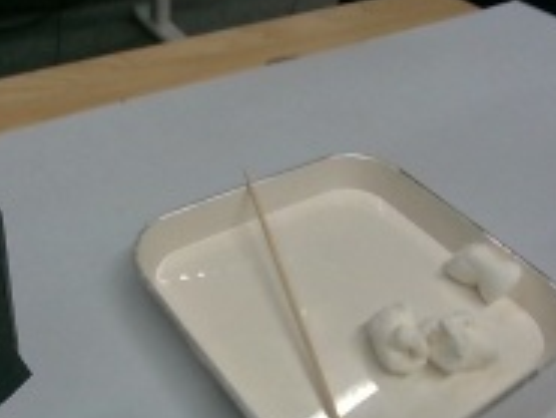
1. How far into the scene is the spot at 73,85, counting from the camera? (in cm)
46
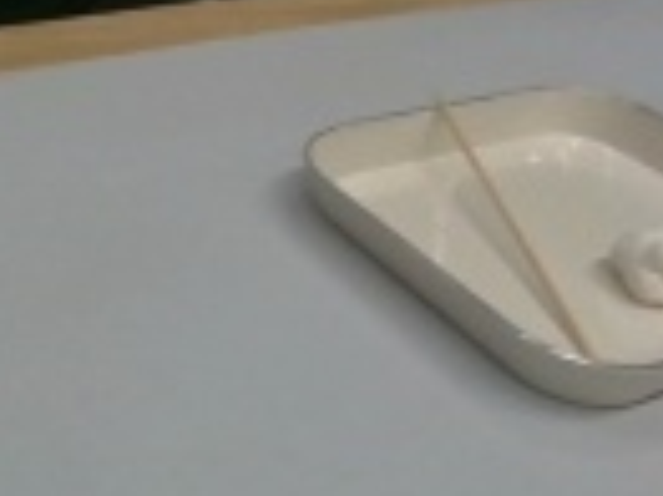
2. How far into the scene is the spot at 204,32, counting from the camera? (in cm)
57
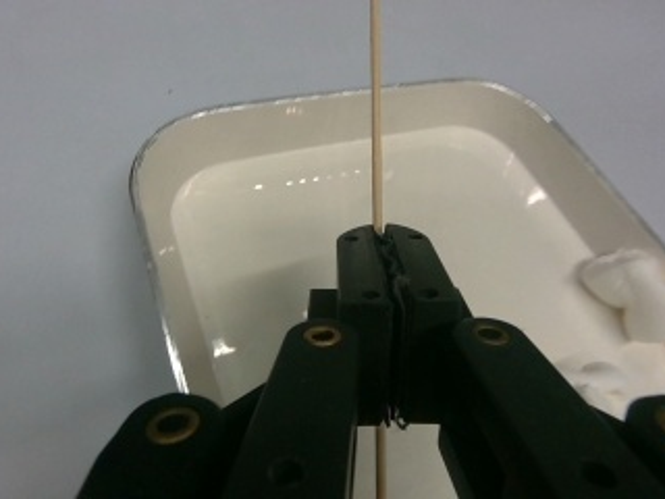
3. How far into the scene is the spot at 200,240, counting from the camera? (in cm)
14
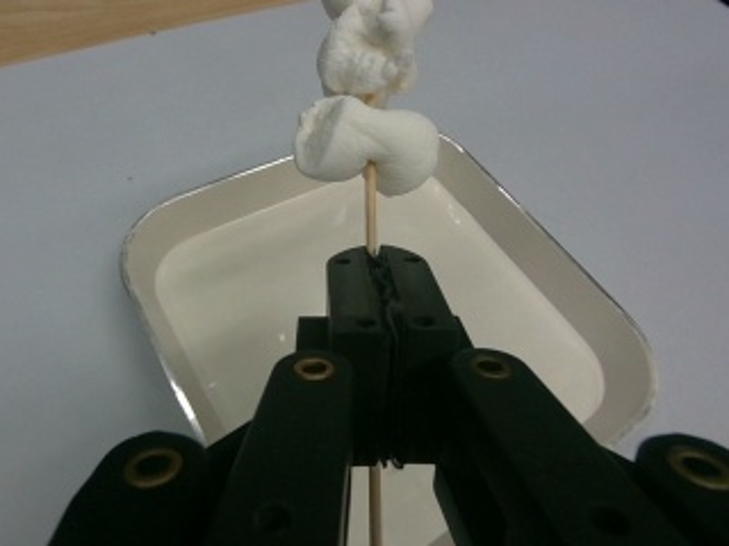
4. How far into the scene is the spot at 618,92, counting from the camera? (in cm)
30
